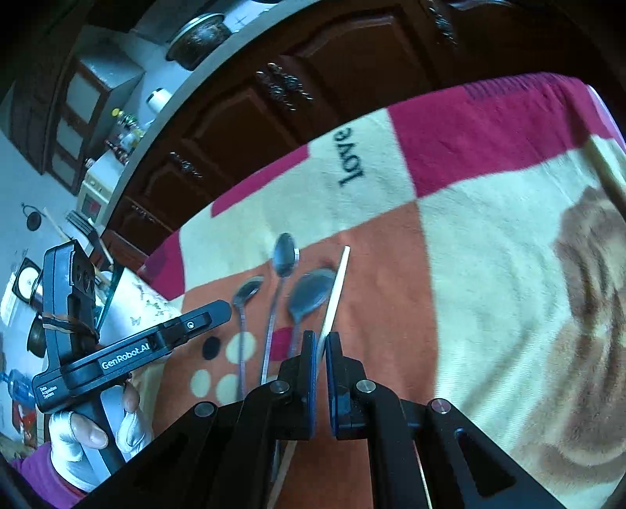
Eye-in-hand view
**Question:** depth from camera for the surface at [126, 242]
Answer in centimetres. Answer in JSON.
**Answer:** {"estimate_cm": 103.6}

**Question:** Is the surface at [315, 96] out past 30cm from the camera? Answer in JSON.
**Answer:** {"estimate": true}

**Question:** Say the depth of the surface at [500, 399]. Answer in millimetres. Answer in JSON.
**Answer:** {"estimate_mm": 83}

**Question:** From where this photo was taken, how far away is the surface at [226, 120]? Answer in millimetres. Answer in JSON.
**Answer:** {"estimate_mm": 529}

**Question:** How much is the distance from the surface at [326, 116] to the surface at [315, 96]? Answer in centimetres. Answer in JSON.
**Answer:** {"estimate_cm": 6.1}

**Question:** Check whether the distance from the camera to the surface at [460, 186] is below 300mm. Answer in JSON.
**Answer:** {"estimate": true}

